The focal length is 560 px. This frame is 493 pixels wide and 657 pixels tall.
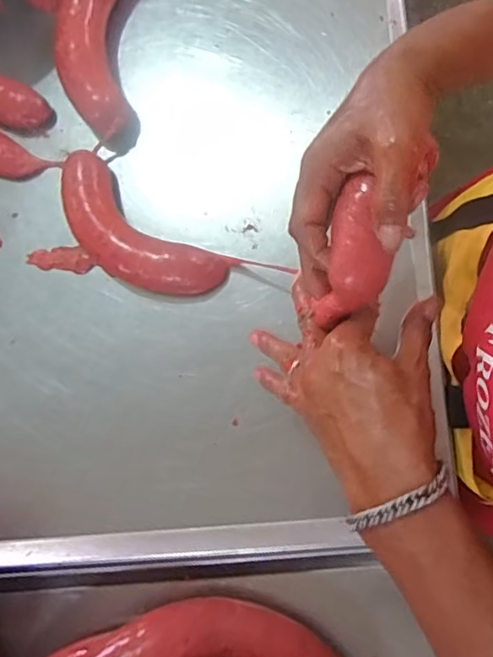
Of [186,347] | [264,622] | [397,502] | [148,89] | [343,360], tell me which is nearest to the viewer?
[397,502]

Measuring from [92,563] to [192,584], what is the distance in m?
0.078

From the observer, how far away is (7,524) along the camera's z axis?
1.653 feet

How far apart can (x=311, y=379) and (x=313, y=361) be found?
12 mm

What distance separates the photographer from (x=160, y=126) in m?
0.544

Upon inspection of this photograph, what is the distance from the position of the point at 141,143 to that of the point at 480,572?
0.454m

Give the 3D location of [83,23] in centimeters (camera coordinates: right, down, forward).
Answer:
(-14.8, -28.7, 52.4)

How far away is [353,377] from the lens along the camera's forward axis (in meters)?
0.322

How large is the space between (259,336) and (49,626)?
27.4 cm

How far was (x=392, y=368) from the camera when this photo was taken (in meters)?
0.320

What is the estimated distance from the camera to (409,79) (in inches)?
11.82

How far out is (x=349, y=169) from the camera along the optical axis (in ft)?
1.065

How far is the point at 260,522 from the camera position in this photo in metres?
0.465

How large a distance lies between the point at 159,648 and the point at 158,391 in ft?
0.589

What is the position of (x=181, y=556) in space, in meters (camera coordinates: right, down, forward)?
(-0.043, 0.172, 0.474)

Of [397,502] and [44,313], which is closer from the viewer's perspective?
[397,502]

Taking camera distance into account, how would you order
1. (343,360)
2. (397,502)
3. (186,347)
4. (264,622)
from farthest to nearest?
(186,347) → (264,622) → (343,360) → (397,502)

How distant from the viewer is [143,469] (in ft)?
1.604

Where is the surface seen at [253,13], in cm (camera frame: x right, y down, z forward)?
(0.8, -31.7, 53.2)

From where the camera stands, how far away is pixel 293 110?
51.1 centimetres

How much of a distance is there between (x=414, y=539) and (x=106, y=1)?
532mm

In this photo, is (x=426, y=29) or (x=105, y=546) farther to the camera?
(x=105, y=546)
